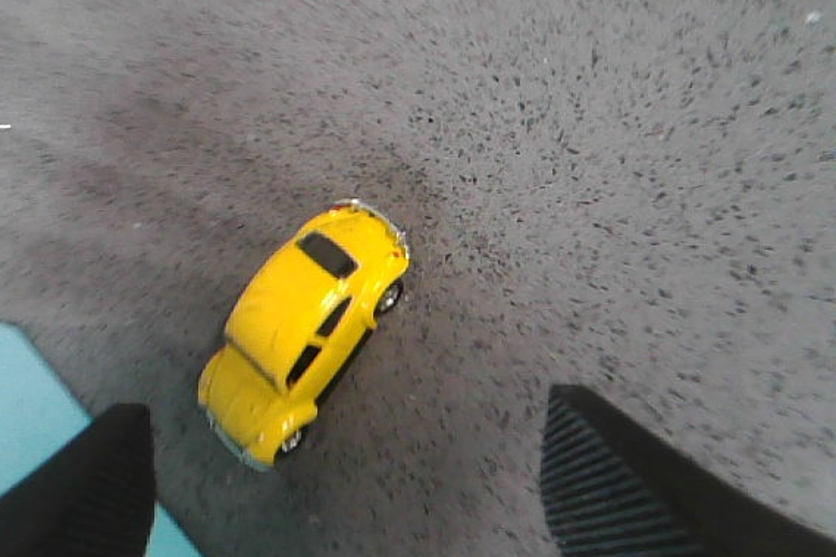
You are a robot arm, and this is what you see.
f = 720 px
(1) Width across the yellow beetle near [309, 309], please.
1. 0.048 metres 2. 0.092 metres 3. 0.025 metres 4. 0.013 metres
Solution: 1
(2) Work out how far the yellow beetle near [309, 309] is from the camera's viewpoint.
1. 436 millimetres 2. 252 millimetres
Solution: 2
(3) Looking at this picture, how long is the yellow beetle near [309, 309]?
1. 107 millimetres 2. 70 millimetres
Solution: 1
